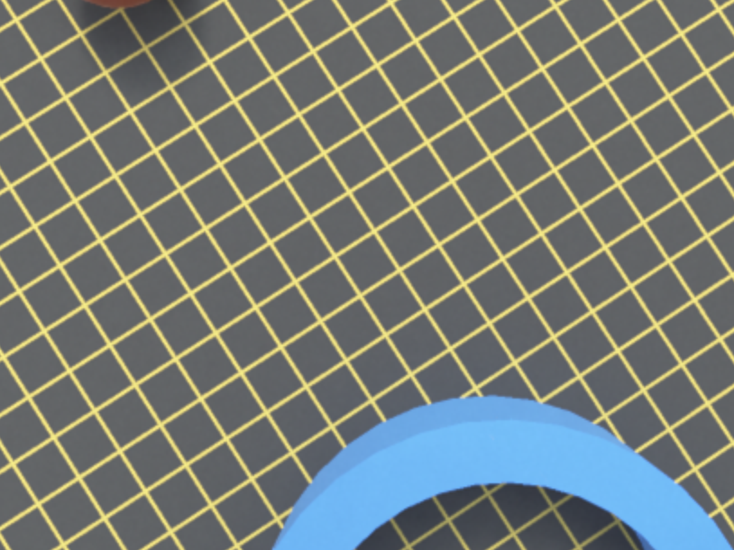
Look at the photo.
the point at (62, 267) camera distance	15.3 centimetres
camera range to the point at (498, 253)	14.8 centimetres
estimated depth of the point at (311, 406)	15.0 centimetres
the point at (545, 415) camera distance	13.2 centimetres
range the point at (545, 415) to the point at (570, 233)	4.1 centimetres
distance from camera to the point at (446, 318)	14.9 centimetres
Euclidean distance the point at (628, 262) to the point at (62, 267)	12.5 centimetres
